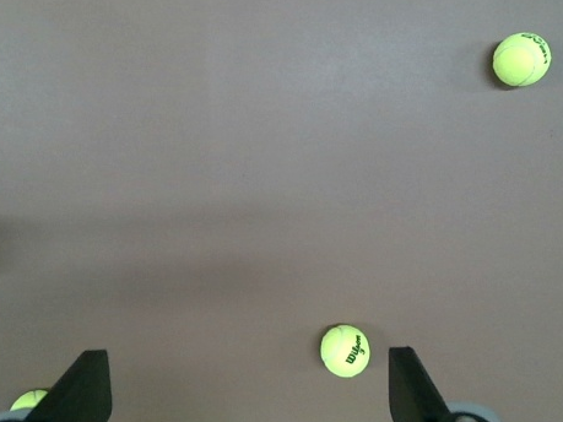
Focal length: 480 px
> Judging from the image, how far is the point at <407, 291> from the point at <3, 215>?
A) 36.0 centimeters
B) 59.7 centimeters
B
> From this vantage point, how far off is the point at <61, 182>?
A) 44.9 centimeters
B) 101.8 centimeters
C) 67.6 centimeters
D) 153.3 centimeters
C
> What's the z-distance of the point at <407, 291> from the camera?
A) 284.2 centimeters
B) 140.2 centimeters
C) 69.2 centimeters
C
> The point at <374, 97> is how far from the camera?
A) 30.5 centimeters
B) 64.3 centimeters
B
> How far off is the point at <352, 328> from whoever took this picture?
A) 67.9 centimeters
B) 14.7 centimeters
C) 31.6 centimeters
A
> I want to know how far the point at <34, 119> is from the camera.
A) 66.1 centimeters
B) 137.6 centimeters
A
